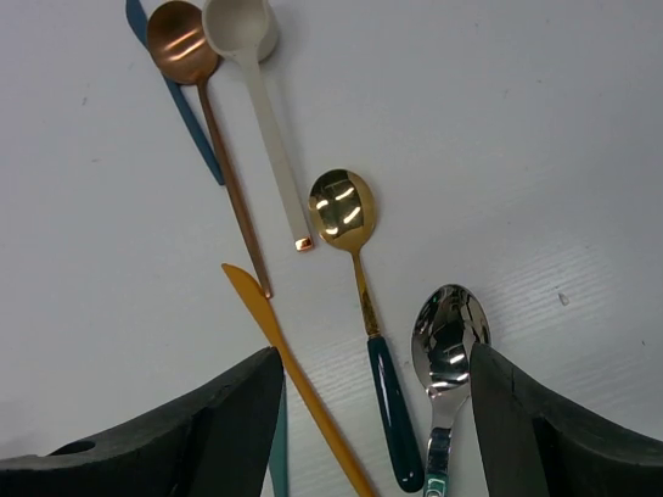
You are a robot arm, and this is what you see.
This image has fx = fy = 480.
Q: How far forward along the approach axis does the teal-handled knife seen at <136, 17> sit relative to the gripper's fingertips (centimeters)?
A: 30.5
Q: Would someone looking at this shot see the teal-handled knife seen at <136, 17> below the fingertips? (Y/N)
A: N
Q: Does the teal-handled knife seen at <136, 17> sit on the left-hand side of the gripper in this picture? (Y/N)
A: Y
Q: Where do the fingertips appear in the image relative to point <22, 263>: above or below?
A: below
